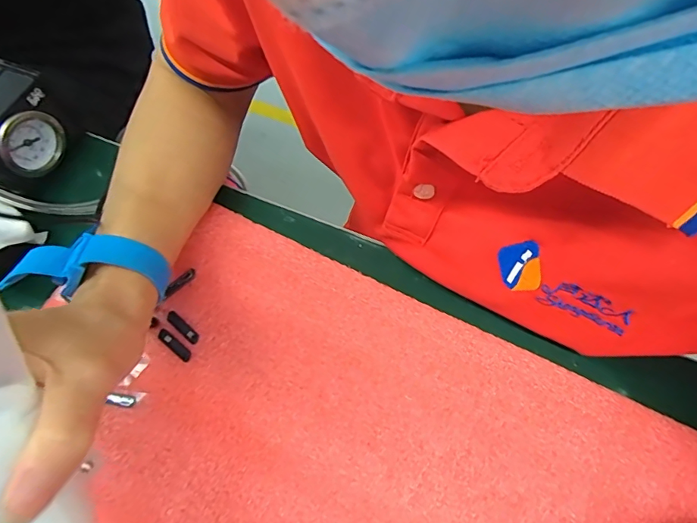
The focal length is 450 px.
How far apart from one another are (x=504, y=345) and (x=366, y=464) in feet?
0.344

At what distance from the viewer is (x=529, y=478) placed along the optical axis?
0.232 metres

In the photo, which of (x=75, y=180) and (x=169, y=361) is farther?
(x=75, y=180)

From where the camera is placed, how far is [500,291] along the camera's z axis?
0.241m

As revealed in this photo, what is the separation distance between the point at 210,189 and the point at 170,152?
1.40 inches

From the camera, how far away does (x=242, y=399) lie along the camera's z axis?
0.875ft

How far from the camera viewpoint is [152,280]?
0.804 feet

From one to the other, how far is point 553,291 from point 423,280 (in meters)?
0.097

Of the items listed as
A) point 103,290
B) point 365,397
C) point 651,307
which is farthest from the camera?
point 365,397

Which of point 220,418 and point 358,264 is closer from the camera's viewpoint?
point 220,418

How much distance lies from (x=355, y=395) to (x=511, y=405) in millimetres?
89

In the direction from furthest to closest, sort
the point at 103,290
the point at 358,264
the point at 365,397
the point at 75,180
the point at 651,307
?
the point at 75,180, the point at 358,264, the point at 365,397, the point at 103,290, the point at 651,307

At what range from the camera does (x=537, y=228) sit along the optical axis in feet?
0.691

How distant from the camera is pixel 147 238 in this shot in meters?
0.256

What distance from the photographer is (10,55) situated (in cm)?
60.4

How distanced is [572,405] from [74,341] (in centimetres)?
24.7

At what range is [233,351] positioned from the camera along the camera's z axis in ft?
0.917

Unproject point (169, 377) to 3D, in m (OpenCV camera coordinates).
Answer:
(-0.106, 0.069, 0.277)

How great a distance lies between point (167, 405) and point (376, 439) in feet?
0.400

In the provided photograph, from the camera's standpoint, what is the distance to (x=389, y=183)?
259 mm

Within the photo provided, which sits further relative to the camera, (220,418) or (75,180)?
(75,180)

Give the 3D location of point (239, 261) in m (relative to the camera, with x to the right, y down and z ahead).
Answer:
(-0.071, 0.000, 0.303)

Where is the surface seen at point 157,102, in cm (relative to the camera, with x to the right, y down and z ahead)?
(-12.4, -10.4, 30.5)
